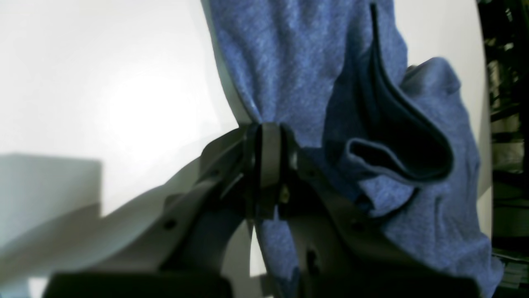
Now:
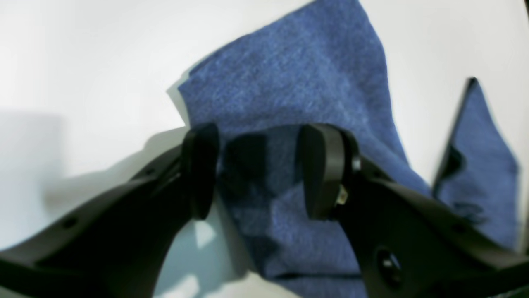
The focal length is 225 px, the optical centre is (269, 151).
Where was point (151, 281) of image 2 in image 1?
on the gripper
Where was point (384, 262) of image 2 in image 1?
on the gripper
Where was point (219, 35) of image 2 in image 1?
out of view
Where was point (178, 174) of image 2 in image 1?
on the gripper
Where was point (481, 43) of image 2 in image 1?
out of view
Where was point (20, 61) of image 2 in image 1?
out of view
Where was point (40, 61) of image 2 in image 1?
out of view
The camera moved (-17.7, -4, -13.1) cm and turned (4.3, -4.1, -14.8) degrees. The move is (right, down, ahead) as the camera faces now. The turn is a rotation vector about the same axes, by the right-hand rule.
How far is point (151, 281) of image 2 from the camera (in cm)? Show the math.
In image 1: it moves with the camera, so can't triangulate
Depth ≈ 7.4 cm
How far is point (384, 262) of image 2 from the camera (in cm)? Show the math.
In image 1: it moves with the camera, so can't triangulate
Depth ≈ 7.3 cm
